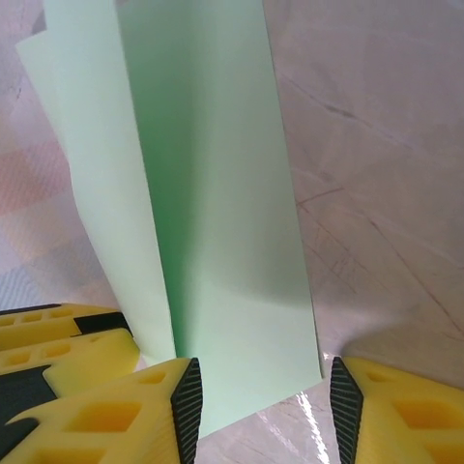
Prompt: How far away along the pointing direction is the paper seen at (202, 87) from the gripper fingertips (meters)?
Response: 0.018 meters

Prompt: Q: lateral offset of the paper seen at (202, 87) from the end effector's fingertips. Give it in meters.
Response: left: 0.014 meters

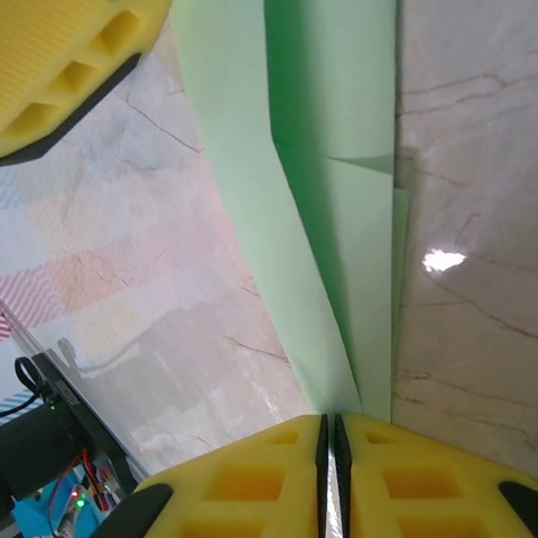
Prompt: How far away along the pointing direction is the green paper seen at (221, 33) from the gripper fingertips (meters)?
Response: 0.014 meters

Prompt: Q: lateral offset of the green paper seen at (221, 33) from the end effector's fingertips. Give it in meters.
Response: left: 0.019 meters

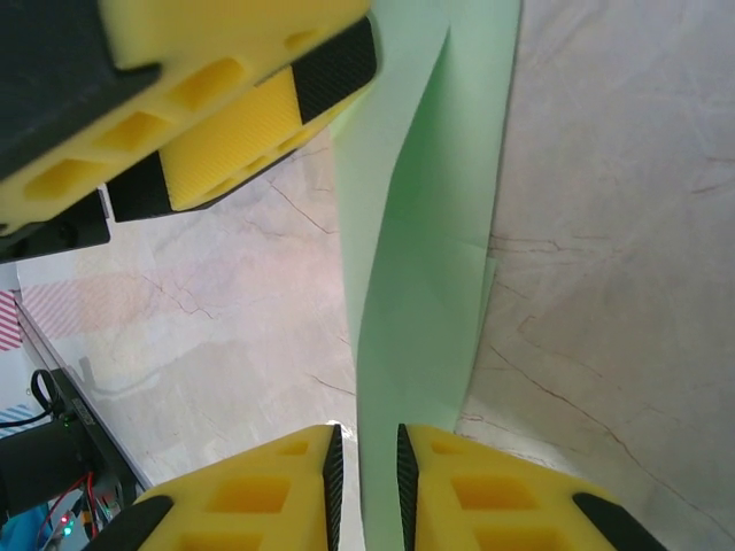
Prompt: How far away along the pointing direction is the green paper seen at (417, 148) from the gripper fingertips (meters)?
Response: 0.040 meters

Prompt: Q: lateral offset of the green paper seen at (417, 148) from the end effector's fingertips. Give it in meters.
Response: right: 0.011 meters

